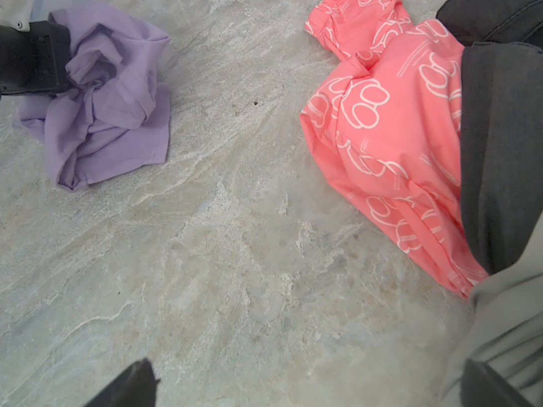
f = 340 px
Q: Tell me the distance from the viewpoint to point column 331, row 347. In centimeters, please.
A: Close to 28.5 cm.
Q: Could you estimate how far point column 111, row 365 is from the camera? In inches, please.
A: 13.3 in from the camera.
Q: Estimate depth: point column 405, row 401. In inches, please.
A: It's 10.0 in away.
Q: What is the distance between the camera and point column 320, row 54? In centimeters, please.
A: It's roughly 41.8 cm from the lens.
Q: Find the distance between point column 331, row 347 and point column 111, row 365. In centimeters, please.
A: Around 20.4 cm, point to point.
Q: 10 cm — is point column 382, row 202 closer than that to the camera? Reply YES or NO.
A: NO.
